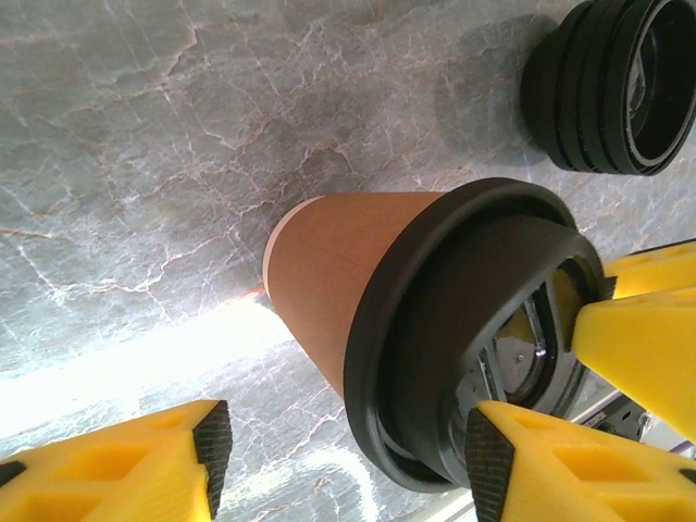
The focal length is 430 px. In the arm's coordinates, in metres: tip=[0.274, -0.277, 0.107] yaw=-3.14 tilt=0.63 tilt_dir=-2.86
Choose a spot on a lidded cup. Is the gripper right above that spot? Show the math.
Lidded cup: pixel (327, 273)
Going straight down, the gripper lands at: (211, 295)
Gap right in the picture ≈ 0.016 m
Gap up in the picture ≈ 0.022 m
Picture right, in the arm's axes = (cos(yaw), sin(yaw)) = (cos(-3.14), sin(-3.14)) = (-1.000, -0.002)
Picture up, in the arm's axes = (-sin(yaw), cos(yaw)) = (0.002, -1.000)
Move = gap right × picture right + gap up × picture up = 0.016 × (-1.000, -0.002) + 0.022 × (0.002, -1.000) = (-0.016, -0.022) m
Target = tip + move = (0.274, -0.277) + (-0.016, -0.022) = (0.258, -0.299) m
Distance to move = √((-0.016)² + (-0.022)²) = 0.027 m
Lined up (within 0.02 m)? 0.027 ≥ 0.02, so no
